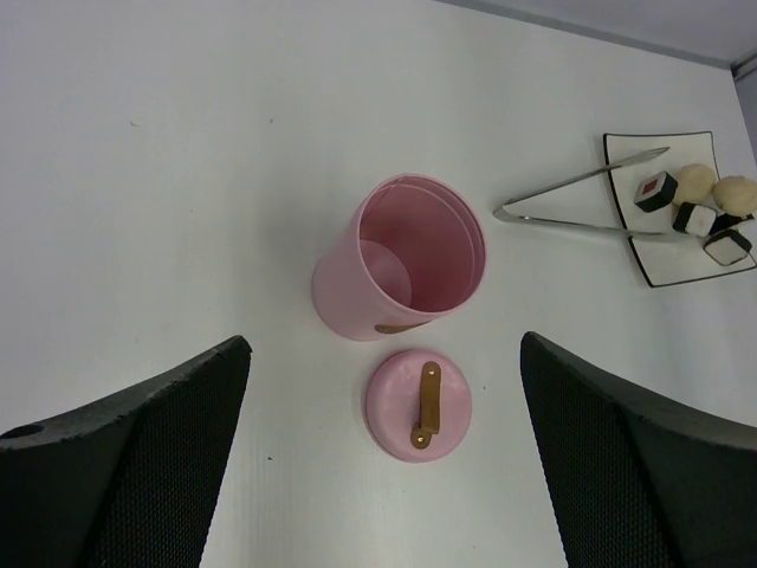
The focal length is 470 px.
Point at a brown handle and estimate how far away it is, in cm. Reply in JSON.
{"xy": [429, 420], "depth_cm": 43.3}
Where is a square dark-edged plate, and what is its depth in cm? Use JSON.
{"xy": [679, 260], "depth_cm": 63.4}
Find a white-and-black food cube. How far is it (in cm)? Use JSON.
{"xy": [655, 192], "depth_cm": 59.2}
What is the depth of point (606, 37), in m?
0.71
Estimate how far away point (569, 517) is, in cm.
10.9
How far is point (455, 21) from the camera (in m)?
0.61
